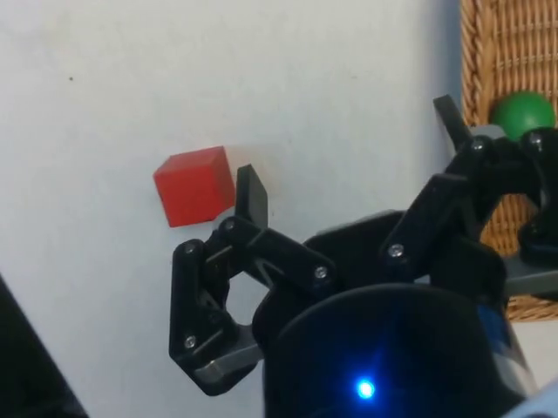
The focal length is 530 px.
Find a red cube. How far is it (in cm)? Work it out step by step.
Position in the image: (193, 185)
Opposite edges: (159, 196), (231, 178)
Apparent size = sqrt((231 - 159)^2 + (196 - 178)^2) = 74 px
Actual size ≈ 6.3 cm
Depth = focal length * actual size / apparent size = 530 * 6.3 / 74 = 45.1 cm
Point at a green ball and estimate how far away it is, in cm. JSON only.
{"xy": [522, 115], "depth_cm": 36.8}
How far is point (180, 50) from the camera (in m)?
0.428
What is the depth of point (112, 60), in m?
0.437
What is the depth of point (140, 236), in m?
0.503
